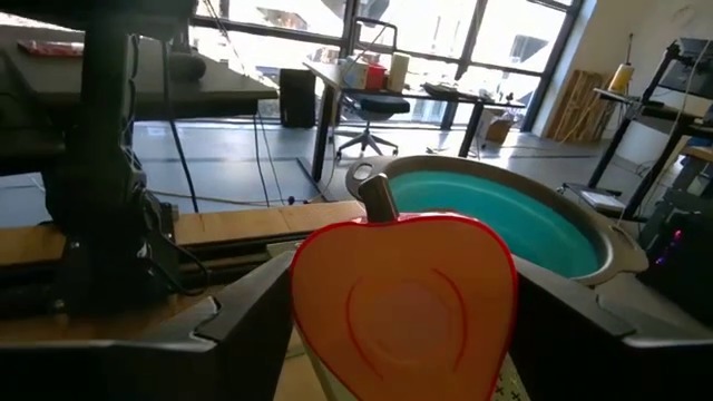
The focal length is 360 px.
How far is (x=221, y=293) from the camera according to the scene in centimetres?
7.5

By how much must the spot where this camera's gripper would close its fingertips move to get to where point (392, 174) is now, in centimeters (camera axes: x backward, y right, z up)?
(-22.9, 1.7, 4.3)

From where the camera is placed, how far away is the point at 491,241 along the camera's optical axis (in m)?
0.084

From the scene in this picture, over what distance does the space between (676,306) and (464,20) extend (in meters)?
3.308

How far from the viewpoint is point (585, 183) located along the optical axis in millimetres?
3757

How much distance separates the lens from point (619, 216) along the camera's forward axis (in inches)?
114.30

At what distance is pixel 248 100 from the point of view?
0.820 m

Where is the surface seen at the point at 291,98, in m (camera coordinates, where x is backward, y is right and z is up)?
(-3.436, -0.691, 0.973)

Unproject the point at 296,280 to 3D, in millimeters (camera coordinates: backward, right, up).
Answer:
(-88, -16, -20)

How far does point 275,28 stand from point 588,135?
453.3 cm

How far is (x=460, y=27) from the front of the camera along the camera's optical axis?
4010 mm

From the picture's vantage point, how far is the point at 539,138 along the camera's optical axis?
16.878ft

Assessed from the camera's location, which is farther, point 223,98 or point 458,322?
point 223,98

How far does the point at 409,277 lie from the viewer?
8.6 cm

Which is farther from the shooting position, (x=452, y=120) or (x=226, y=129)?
(x=452, y=120)

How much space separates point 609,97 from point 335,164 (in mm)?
2238

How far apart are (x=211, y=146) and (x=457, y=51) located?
290.6 cm

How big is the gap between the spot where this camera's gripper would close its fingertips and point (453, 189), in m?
0.286

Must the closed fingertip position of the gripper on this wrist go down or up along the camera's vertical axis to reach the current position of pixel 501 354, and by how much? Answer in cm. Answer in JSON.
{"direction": "down", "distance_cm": 1.9}

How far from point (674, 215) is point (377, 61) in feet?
6.953

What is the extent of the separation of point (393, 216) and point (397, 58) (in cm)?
234.7

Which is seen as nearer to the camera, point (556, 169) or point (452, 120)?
point (556, 169)

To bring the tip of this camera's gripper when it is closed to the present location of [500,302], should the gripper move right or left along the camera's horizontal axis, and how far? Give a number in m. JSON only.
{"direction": "right", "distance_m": 0.022}

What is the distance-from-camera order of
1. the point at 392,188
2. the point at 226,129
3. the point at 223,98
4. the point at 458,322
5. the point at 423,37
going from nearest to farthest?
1. the point at 458,322
2. the point at 392,188
3. the point at 223,98
4. the point at 226,129
5. the point at 423,37

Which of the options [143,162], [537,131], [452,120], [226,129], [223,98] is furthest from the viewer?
[537,131]

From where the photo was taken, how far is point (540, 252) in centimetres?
34.1

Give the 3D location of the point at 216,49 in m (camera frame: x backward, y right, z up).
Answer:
(-3.187, -1.311, 1.346)
